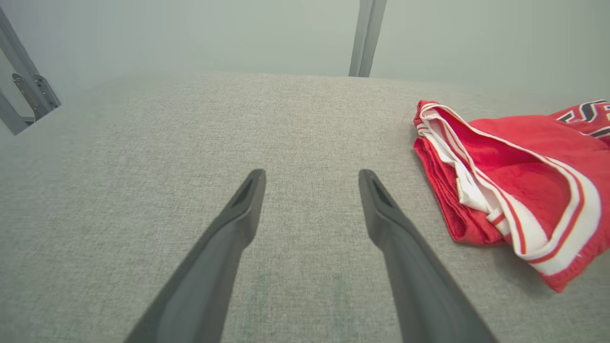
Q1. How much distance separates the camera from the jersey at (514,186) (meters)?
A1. 0.181 metres, roughly.

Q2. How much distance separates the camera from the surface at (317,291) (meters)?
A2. 0.145 metres, roughly.

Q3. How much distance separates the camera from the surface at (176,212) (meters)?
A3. 0.177 metres, roughly.

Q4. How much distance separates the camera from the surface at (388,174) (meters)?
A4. 0.216 metres, roughly.

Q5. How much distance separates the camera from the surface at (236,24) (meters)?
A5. 0.629 metres, roughly.

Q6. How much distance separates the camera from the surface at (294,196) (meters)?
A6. 0.193 metres, roughly.

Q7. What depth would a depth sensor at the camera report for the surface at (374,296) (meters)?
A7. Roughly 0.145 metres.

